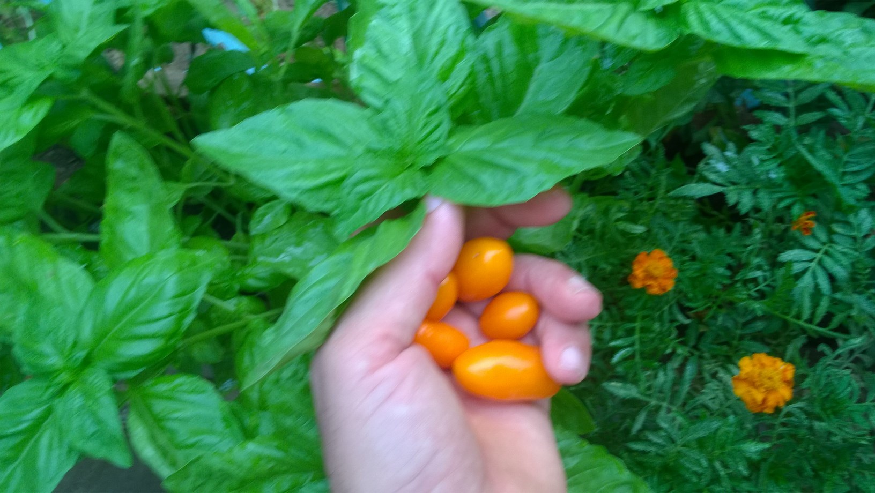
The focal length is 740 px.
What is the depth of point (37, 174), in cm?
35.8
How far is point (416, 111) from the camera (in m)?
0.27
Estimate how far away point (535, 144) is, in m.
0.26
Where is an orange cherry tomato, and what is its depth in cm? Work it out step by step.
Pixel: (504, 372)
Opposite edges: (452, 364), (560, 386)
Span in the image = sqrt((560 - 452)**2 + (386 - 364)**2) = 110 px
True span ~ 4.6 cm
Distance = focal length * true span / span in the image = 740 * 4.6 / 110 = 30.9 cm
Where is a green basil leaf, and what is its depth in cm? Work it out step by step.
Pixel: (319, 159)
Opposite edges: (195, 138), (424, 185)
Span in the image = sqrt((424 - 195)**2 + (185 - 138)**2) = 234 px
True span ~ 8.5 cm
Distance = focal length * true span / span in the image = 740 * 8.5 / 234 = 26.9 cm
